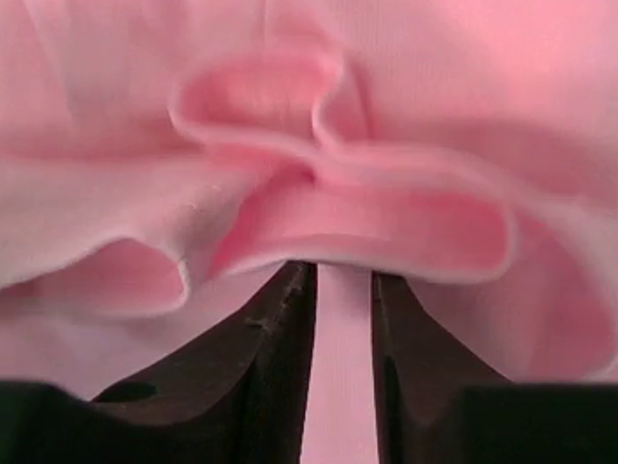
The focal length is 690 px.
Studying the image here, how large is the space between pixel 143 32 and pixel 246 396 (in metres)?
0.137

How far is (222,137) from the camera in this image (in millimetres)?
176

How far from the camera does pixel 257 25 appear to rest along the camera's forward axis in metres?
0.175

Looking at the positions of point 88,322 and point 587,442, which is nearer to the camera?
point 587,442

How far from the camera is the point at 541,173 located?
0.158 meters

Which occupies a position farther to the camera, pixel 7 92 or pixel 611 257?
pixel 7 92

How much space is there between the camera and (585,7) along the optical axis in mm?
146

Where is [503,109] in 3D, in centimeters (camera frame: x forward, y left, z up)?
(15.7, -4.6, 2.9)

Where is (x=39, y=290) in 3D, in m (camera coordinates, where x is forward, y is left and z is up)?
(0.213, 0.079, -0.017)

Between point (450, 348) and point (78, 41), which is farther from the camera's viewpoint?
point (78, 41)

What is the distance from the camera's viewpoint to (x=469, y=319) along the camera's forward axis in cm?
16.6

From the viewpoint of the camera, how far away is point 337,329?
0.191 m

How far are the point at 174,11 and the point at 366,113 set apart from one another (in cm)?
6.1

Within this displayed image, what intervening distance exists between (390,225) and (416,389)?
8.1 centimetres

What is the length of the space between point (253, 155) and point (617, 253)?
0.090 m

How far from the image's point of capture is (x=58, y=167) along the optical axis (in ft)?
0.674

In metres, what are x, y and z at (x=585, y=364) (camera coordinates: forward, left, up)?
(0.158, -0.064, -0.031)

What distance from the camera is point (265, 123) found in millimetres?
176

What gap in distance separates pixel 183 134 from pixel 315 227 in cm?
4.7

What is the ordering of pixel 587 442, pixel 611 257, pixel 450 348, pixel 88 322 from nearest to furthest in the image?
pixel 587 442 < pixel 450 348 < pixel 611 257 < pixel 88 322

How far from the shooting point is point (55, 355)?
0.752ft

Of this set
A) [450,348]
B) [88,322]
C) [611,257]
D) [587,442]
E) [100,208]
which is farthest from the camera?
[88,322]
